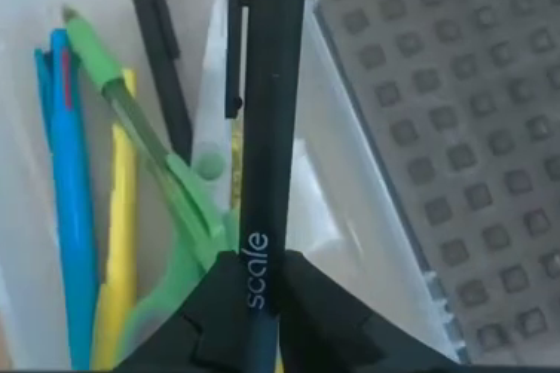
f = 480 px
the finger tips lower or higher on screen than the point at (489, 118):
lower
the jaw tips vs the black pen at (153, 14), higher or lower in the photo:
lower
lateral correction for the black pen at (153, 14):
left
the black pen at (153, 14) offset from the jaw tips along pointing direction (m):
0.118
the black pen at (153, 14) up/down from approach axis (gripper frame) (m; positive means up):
0.053
